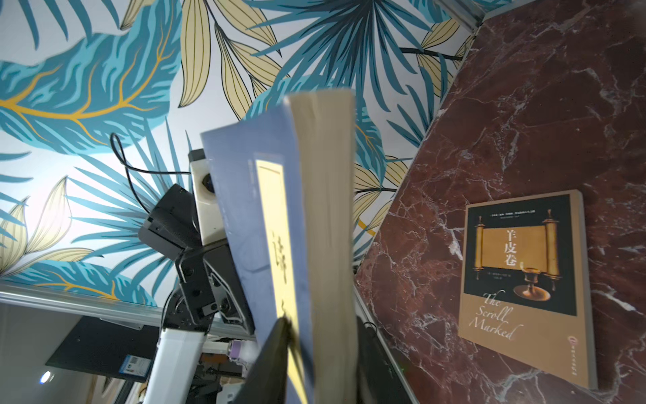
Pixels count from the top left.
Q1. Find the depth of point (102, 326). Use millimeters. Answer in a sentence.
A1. From the viewpoint of this photo, point (102, 326) is 667 mm away.

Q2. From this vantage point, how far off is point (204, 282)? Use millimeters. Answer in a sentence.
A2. From where the picture was taken, point (204, 282) is about 209 mm away.

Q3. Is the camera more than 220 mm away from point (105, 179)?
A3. Yes

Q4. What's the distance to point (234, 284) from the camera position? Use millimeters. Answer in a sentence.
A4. Relative to the camera, point (234, 284) sits at a depth of 187 mm.

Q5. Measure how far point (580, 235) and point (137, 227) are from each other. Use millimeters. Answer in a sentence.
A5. The distance separating point (580, 235) and point (137, 227) is roughly 832 mm.

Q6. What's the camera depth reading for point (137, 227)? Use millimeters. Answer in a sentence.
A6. Along the camera's viewing axis, point (137, 227) is 567 mm out.

